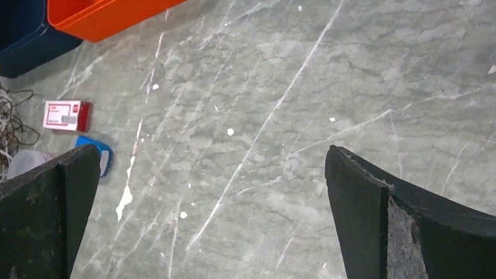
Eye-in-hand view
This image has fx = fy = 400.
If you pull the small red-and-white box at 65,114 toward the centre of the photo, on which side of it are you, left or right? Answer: Right.
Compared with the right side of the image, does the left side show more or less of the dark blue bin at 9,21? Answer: More.
